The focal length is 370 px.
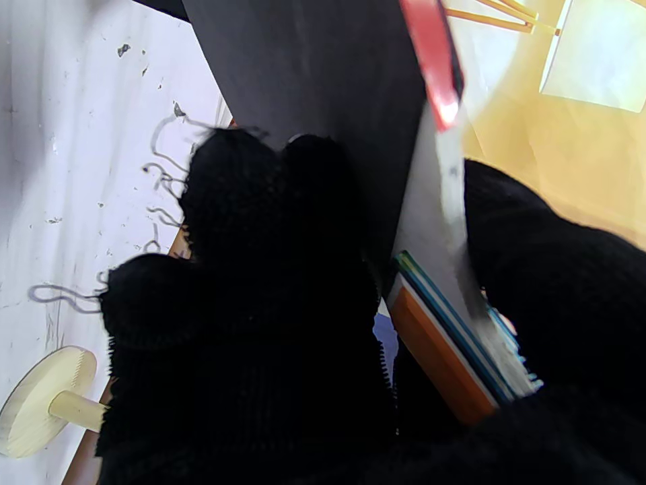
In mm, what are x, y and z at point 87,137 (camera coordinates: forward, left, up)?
(259, 161, 72)

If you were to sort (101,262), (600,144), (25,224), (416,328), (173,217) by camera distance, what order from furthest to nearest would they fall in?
(600,144) → (173,217) → (101,262) → (25,224) → (416,328)

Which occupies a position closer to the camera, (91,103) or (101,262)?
(91,103)

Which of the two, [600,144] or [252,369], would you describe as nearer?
[252,369]

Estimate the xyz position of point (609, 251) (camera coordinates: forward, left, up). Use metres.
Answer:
(0.062, -0.051, -0.002)

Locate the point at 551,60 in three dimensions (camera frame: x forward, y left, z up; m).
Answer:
(0.570, -0.369, 0.293)

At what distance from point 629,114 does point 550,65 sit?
0.143 metres

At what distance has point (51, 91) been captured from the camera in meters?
0.220

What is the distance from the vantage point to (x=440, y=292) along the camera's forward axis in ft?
0.271

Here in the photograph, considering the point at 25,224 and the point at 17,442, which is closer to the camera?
the point at 25,224

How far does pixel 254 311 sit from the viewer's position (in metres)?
0.078

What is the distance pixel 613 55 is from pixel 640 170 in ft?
0.625

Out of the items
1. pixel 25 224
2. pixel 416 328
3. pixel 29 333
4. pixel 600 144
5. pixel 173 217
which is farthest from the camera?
pixel 600 144

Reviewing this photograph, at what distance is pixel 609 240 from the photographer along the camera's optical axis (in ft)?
0.211

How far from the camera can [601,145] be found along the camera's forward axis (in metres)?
0.544

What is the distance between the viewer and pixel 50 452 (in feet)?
1.170

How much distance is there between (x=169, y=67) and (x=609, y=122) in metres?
0.621

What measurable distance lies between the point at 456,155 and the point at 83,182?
0.932 ft

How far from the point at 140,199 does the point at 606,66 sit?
695 mm

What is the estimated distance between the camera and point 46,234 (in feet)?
0.841

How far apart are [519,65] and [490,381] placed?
656 millimetres

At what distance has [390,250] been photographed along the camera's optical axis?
0.093 metres

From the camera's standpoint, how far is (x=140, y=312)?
0.076m
